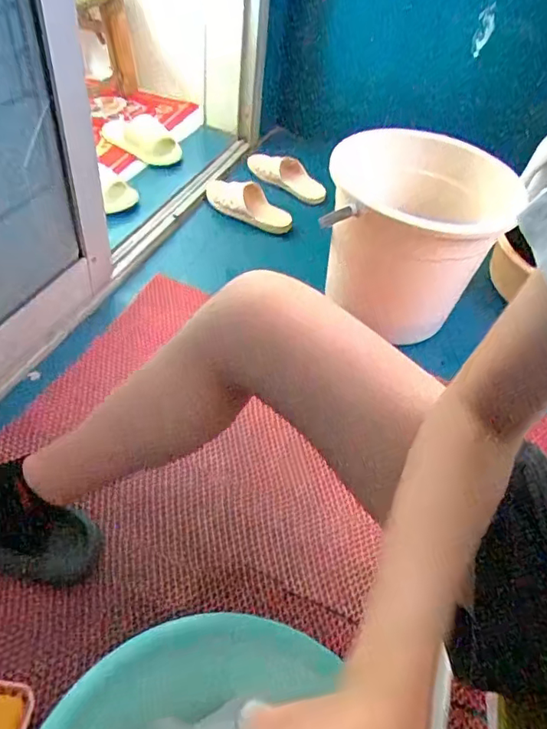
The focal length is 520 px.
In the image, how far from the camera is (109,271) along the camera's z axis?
93.9cm

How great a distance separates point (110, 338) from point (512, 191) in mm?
725

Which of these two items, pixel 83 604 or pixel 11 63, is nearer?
pixel 11 63

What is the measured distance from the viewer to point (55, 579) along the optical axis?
64.2 centimetres

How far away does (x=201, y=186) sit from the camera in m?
1.173

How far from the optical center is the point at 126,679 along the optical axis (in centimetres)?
47.1

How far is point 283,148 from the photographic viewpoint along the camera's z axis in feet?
4.154

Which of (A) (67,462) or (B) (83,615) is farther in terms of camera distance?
(B) (83,615)

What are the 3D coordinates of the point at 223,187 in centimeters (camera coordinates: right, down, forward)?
(-11.1, -39.1, 115.9)

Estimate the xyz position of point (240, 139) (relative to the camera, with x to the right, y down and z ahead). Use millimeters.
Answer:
(-85, -572, 1331)

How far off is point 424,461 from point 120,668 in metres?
0.333

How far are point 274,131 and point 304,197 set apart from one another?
17.4cm

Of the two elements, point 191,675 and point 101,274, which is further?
point 101,274

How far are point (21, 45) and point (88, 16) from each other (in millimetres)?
539

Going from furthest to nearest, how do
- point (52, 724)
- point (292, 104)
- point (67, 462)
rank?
point (292, 104)
point (67, 462)
point (52, 724)

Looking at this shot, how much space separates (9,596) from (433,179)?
2.797 ft

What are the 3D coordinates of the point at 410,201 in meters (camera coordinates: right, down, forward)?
(0.221, -0.263, 0.844)

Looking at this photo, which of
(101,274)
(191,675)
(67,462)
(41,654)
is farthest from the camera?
(101,274)

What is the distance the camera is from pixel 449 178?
2.834ft

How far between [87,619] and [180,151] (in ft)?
3.381

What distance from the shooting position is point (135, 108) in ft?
4.297

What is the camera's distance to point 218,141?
1393mm

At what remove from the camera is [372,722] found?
0.831 ft
